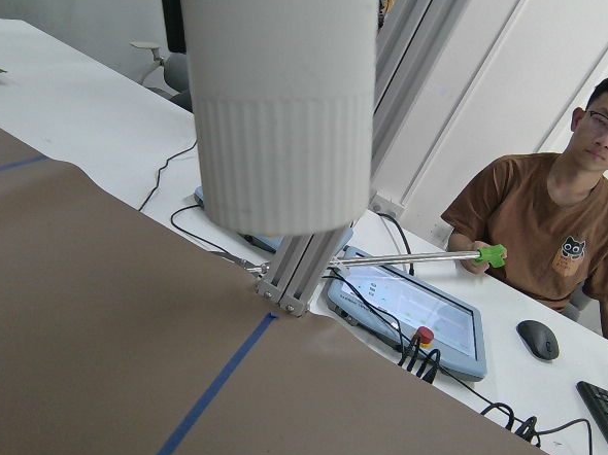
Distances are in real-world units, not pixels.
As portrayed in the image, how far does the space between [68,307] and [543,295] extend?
1375mm

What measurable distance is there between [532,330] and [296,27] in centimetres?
102.3

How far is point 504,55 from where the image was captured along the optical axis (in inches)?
84.21

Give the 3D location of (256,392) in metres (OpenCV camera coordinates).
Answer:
(-0.048, 0.166, 0.478)

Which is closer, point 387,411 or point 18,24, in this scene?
point 387,411

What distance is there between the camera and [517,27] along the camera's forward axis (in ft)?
6.842

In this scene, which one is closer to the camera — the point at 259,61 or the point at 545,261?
the point at 259,61

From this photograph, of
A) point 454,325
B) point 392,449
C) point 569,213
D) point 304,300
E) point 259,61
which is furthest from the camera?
point 569,213

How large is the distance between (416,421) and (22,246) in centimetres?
47.5

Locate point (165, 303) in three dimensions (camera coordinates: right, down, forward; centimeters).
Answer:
(-15.4, 8.4, 53.1)

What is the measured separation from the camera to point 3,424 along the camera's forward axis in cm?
35.5

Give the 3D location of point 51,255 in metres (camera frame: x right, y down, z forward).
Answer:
(-0.277, 0.031, 0.522)

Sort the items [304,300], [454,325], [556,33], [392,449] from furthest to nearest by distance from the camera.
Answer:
[556,33], [454,325], [304,300], [392,449]

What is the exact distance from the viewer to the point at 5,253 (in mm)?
498

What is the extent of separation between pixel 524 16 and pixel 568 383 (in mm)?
1720

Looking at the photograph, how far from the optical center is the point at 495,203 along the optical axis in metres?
1.441

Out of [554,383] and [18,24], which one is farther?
[18,24]

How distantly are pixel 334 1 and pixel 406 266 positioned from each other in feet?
3.082

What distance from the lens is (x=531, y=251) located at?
143.4cm

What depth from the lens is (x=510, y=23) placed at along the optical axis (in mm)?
2082

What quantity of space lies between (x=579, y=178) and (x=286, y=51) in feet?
4.627

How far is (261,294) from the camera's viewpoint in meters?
0.603

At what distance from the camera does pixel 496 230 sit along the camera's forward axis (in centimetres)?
143.7
